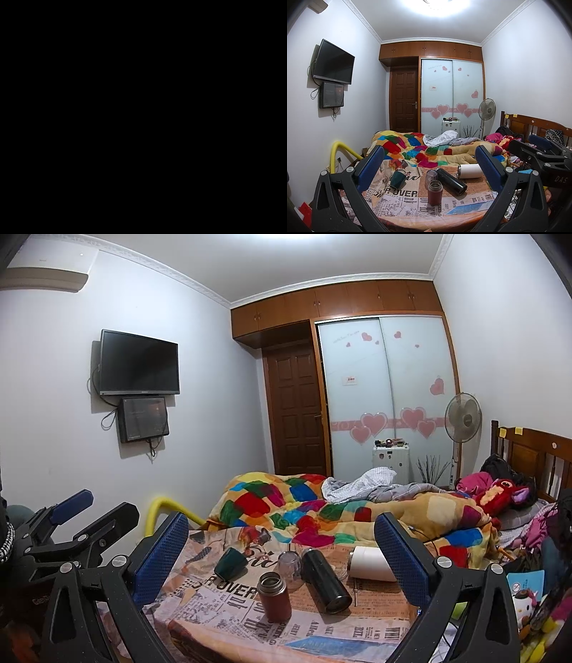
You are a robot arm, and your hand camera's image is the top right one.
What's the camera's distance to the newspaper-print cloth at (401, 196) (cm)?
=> 39.3 centimetres
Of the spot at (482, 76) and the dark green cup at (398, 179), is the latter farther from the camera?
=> No
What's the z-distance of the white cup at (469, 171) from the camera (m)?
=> 0.490 metres
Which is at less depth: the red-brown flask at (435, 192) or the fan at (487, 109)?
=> The red-brown flask
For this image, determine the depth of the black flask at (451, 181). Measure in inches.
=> 17.4 inches
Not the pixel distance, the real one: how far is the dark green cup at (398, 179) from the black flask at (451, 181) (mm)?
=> 257 millimetres
